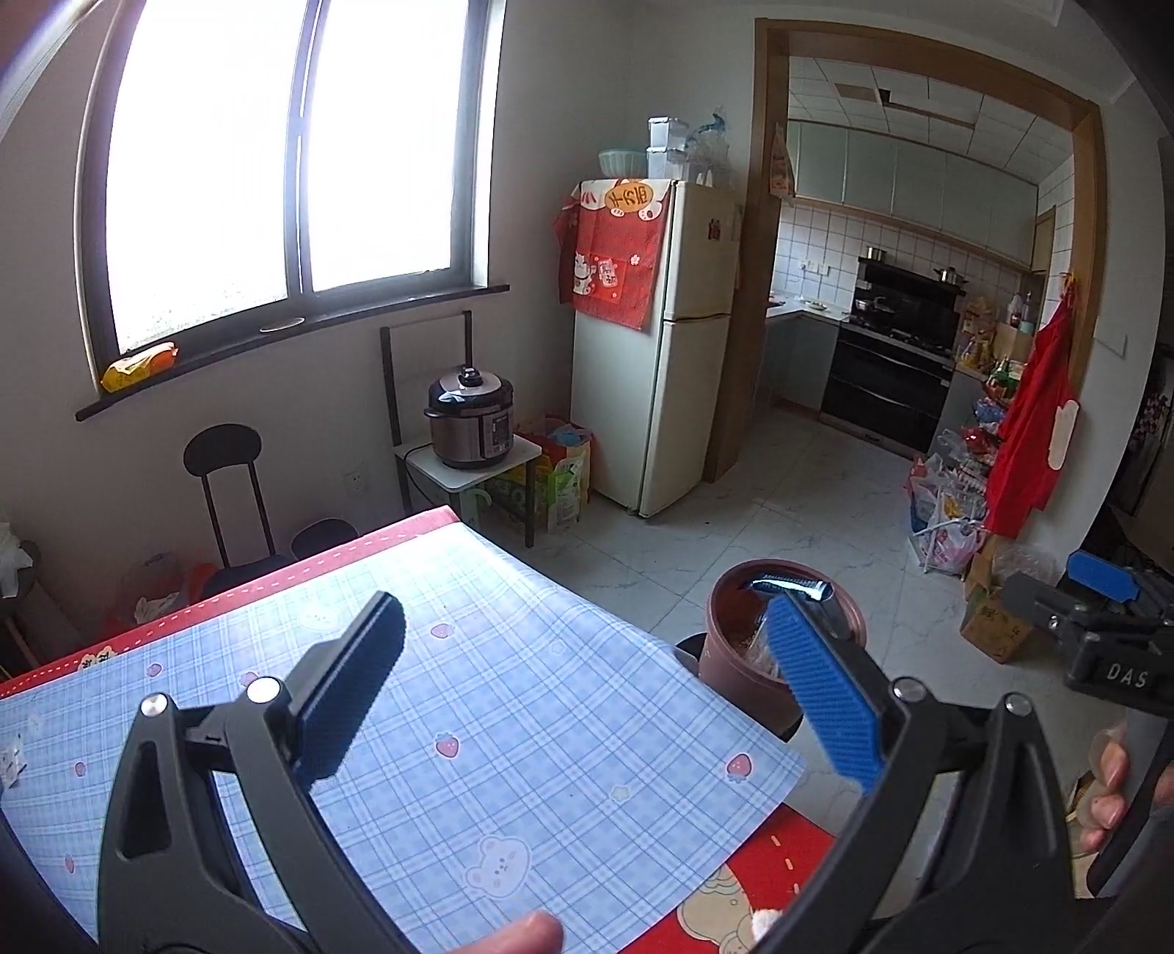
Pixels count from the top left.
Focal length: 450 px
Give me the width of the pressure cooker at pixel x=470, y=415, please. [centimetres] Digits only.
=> 27.3
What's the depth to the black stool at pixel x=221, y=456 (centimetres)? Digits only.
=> 90.0
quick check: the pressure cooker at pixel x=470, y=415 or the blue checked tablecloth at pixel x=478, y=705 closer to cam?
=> blue checked tablecloth
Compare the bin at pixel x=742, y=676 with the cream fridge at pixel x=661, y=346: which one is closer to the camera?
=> bin
